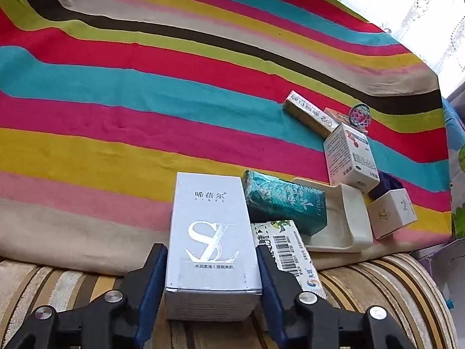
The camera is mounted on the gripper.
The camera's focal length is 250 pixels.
In the real world, how wide is the white medicine box at pixel column 212, row 281? Answer in a sentence.
Answer:
The white medicine box at pixel column 212, row 281 is roughly 40 millimetres across.
Given the striped cloth at pixel column 94, row 69 and the white medicine box at pixel column 212, row 281, return the one closer to the camera. Answer in a sentence.
Answer:
Of the striped cloth at pixel column 94, row 69 and the white medicine box at pixel column 212, row 281, the shallower in depth is the white medicine box.
